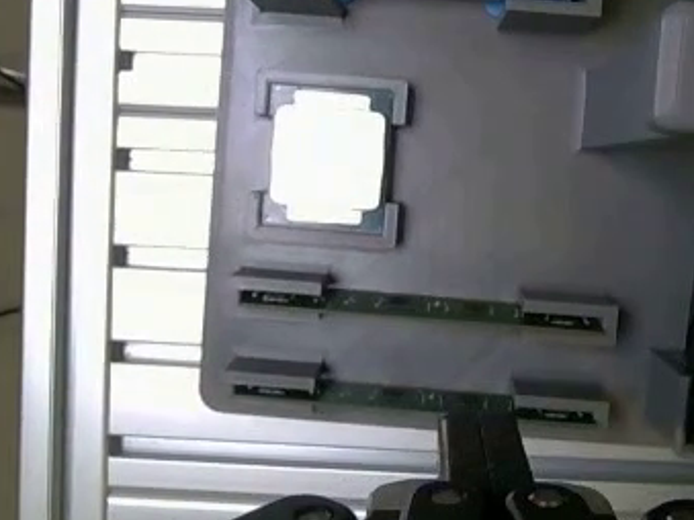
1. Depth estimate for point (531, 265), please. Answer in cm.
About 31.4 cm.
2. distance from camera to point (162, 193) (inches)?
Looks like 13.2 in.
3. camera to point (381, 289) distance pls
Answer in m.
I'd say 0.321 m.
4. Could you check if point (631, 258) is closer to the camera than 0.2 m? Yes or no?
no
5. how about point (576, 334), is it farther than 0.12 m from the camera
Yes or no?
yes
